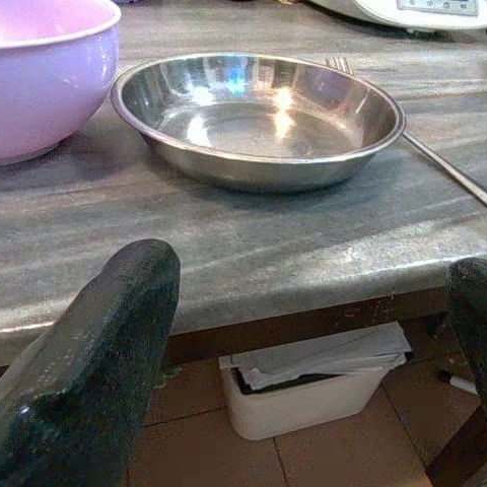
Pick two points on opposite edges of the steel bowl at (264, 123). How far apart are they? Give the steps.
Physical span ≈ 14.5 cm
Edges: (122, 117), (403, 129)
Span in the image = sqrt((403 - 122)^2 + (129 - 117)^2) = 281 px
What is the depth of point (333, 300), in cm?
17.6
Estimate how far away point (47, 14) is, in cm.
23.5
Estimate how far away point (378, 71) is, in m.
0.401
